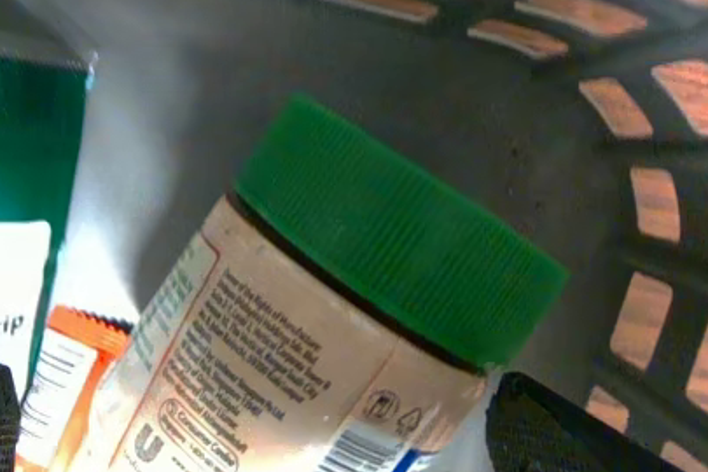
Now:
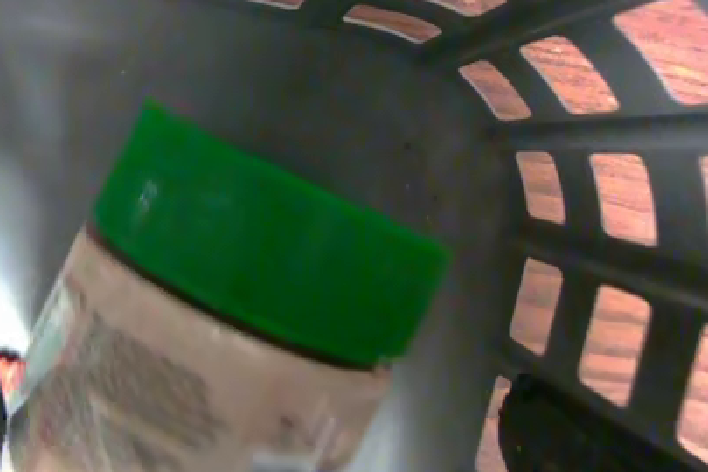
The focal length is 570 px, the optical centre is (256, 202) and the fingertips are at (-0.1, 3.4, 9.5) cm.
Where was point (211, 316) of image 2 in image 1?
[332, 289]
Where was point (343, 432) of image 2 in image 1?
[438, 424]
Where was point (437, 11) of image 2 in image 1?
[570, 30]
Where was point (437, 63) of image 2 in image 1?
[557, 77]
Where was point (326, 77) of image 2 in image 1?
[441, 85]
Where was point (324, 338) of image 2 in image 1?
[434, 329]
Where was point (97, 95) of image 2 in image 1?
[226, 91]
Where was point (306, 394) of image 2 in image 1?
[410, 379]
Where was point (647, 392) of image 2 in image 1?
out of view
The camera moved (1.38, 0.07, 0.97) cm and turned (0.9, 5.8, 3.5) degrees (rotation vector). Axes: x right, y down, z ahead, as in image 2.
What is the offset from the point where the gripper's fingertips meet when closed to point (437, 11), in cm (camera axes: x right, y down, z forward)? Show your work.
Match in image 1: (570, 30)
Lens distortion: small
Corrected for the turn = (570, 30) rotated by (-0.9, -5.8, -3.5) degrees = (487, 31)
Shift in x = 487 - 437 = 50 px
Pixels from centre = 487 - 256 = 231 px
Depth = (focal length · move right - pixels from centre · move ahead) / shift = (570 · 1.38 - 231 · 0.97) / 50 = (786.6 - 224.07) / 50 = 562.53 / 50 = 11.3 cm
Right of the camera = (x - centre x) · depth / focal length = (437 - 256) · 11.3 / 570 = 3.6 cm
Down from the camera = (y - centre y) · depth / focal length = (11 - 202) · 11.3 / 570 = -3.8 cm
Offset = (right, down, depth) - fingertips = (3.6, -3.8, 11.3) - (-0.1, 3.4, 9.5) = (3.7, -7.2, 1.8) cm
Would the fingertips close on that exact spot? no
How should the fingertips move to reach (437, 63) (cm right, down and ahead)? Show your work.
Match in image 1: (557, 77)
Lens distortion: small
Corrected for the turn = (557, 77) rotated by (-0.9, -5.8, -3.5) degrees = (479, 76)
Shift in x = 479 - 437 = 42 px
Pixels from centre = 479 - 256 = 223 px
Depth = (focal length · move right - pixels from centre · move ahead) / shift = (570 · 1.38 - 223 · 0.97) / 42 = (786.6 - 216.31) / 42 = 570.29 / 42 = 13.6 cm
Right of the camera = (x - centre x) · depth / focal length = (437 - 256) · 13.6 / 570 = 4.3 cm
Down from the camera = (y - centre y) · depth / focal length = (63 - 202) · 13.6 / 570 = -3.3 cm
Offset = (right, down, depth) - fingertips = (4.3, -3.3, 13.6) - (-0.1, 3.4, 9.5) = (4.4, -6.7, 4.1) cm
Would the fingertips close on that exact spot? no
